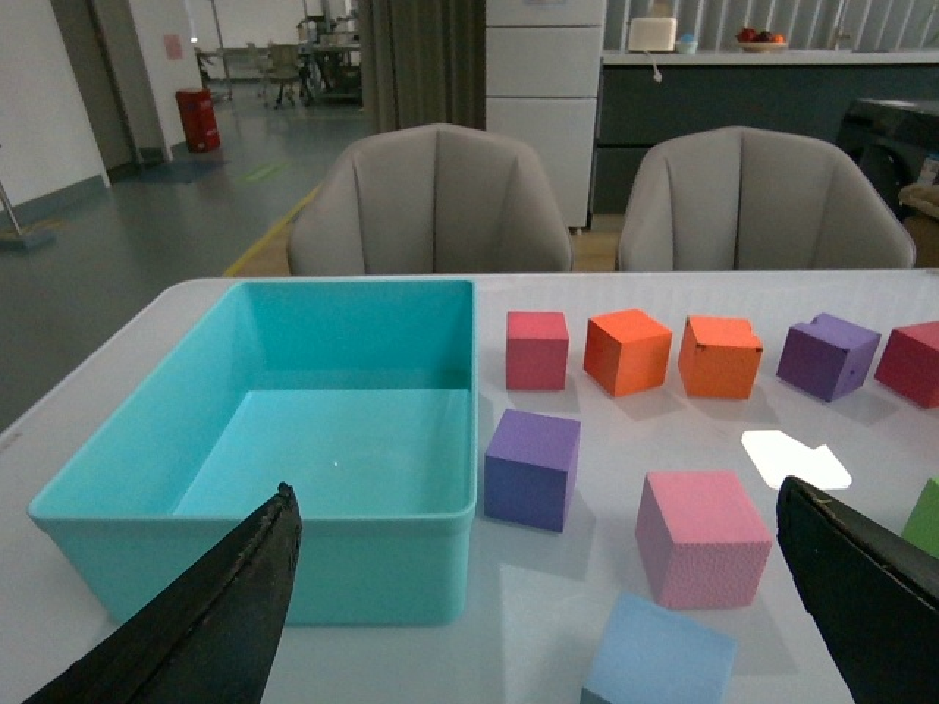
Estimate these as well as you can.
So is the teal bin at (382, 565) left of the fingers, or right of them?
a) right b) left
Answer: b) left
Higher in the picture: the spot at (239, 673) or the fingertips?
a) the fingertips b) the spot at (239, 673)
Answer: a) the fingertips
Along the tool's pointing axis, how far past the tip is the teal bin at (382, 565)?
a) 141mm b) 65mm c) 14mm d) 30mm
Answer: a) 141mm
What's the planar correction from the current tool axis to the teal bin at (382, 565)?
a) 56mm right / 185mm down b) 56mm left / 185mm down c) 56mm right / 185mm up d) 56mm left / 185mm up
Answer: b) 56mm left / 185mm down
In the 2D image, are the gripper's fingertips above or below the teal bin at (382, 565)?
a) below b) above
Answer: b) above
